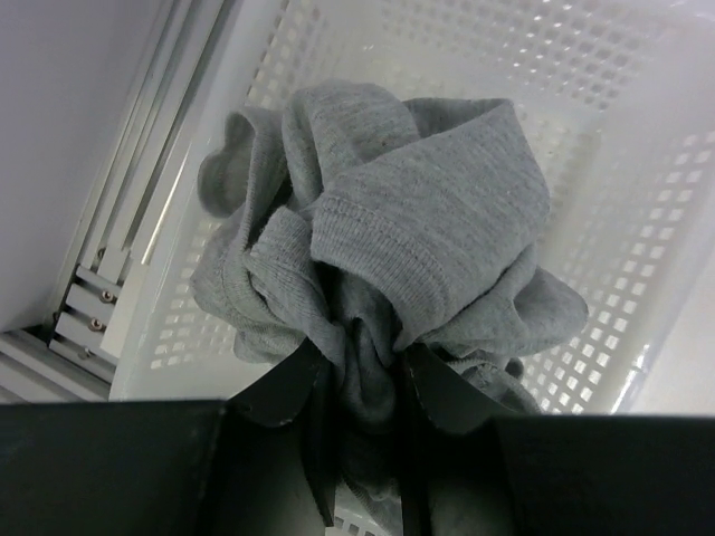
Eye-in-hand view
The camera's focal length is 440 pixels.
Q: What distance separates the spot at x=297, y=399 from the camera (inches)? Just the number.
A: 3.1
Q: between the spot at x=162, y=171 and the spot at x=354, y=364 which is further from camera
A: spot at x=162, y=171
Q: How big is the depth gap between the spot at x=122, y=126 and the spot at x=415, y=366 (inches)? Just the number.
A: 11.2
